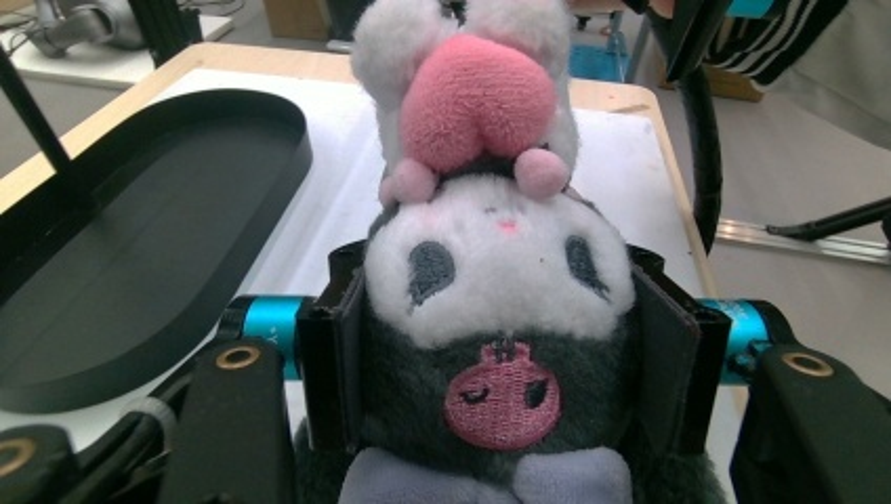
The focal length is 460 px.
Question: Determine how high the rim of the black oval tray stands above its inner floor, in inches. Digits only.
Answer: 1.1

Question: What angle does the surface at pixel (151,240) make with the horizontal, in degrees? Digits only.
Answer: 1

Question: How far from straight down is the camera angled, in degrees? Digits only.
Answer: 45

